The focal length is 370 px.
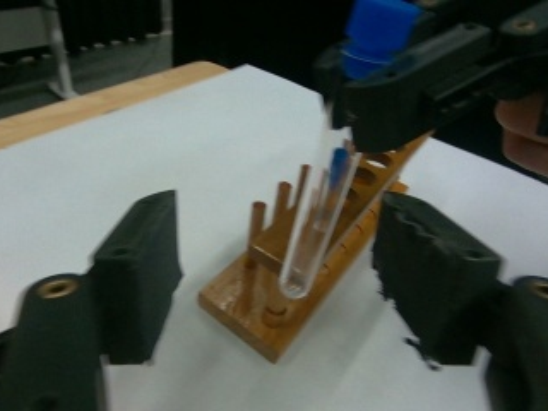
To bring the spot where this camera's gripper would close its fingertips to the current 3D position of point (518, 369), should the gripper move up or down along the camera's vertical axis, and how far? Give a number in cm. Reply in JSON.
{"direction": "down", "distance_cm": 1.9}

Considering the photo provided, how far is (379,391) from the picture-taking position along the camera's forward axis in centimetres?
23.6

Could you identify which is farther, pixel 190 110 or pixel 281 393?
pixel 190 110

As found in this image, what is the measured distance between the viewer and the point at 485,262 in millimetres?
71

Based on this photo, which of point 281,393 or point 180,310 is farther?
point 180,310

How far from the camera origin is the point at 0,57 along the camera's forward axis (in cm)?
178.0

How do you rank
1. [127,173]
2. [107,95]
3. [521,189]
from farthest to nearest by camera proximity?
[107,95] → [521,189] → [127,173]

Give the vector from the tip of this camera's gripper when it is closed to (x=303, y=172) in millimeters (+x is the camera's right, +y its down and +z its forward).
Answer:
(21, -33, 166)

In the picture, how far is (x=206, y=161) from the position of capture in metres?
0.396

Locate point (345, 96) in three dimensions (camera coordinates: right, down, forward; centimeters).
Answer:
(2.0, -3.0, 10.6)

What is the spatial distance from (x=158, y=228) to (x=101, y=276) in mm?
16

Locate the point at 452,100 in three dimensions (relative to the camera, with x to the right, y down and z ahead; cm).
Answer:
(5.0, -2.9, 10.8)

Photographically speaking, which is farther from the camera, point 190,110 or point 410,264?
point 190,110

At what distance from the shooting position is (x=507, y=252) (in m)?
0.364

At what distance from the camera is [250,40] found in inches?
48.40

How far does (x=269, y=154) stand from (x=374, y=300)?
205 mm

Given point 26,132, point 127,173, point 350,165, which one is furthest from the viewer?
point 26,132

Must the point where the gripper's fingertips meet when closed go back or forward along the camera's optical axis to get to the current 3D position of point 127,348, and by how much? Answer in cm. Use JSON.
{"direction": "back", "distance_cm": 4.2}

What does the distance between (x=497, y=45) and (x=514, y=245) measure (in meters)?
0.323

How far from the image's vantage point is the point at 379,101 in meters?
0.103

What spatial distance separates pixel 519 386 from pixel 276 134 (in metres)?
0.421

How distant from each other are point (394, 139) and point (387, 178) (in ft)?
0.527

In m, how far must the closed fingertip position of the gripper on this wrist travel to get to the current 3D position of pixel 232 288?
0.155

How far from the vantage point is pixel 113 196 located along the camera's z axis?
330 millimetres

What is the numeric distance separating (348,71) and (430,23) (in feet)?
0.158

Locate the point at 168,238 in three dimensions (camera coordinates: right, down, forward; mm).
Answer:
(-25, 8, 85)

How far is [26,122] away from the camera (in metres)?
0.433
